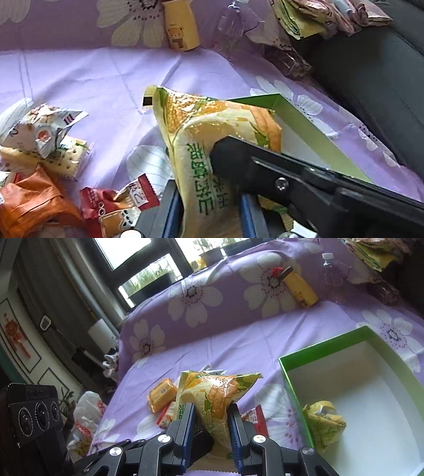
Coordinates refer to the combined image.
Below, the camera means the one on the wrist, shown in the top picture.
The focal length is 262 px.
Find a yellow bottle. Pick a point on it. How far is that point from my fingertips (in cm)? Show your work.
Where the fingertips would meet: at (214, 190), depth: about 13.1 cm
Yellow bottle: at (181, 25), depth: about 54.9 cm
Forward = object depth - fingertip depth = 54.9 - 13.1 = 41.8 cm
Right of the fingertips: about -7.5 cm
Down from the fingertips: about -24.9 cm
Distance = sqrt(forward^2 + right^2 + down^2) = sqrt(41.8^2 + (-7.5)^2 + (-24.9)^2) = 49.2 cm
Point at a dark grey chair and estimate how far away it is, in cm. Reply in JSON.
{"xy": [407, 57], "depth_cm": 69.3}
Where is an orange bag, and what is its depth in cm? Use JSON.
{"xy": [27, 207], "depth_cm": 16.4}
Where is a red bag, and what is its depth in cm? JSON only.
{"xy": [113, 211], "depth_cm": 22.2}
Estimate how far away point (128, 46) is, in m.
0.51
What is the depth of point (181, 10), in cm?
53.6
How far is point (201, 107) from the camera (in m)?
0.13
